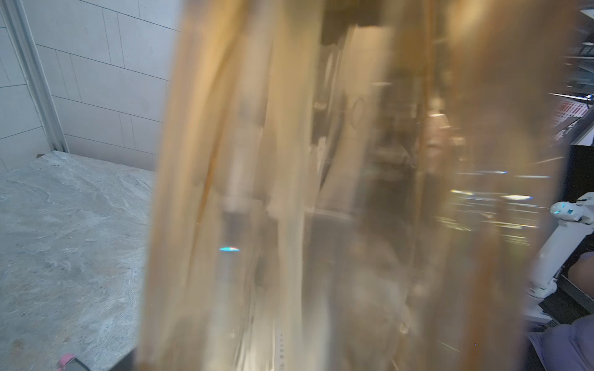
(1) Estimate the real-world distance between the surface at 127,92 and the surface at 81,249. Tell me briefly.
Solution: Looks like 44.6 centimetres.
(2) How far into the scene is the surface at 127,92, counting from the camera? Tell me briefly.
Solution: Depth: 64.0 centimetres.
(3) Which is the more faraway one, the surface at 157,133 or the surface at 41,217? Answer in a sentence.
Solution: I think the surface at 157,133.
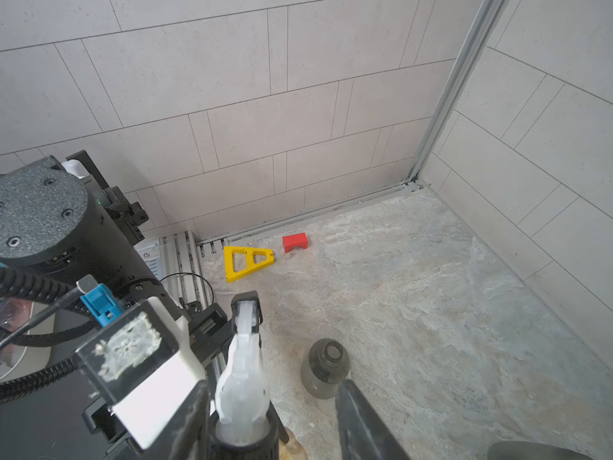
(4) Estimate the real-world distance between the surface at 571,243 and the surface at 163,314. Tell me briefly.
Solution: Looks like 75.5 centimetres.
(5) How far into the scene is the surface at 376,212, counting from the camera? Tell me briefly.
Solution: Depth: 77.9 centimetres.
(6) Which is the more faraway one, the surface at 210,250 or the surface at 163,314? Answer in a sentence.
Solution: I think the surface at 210,250.
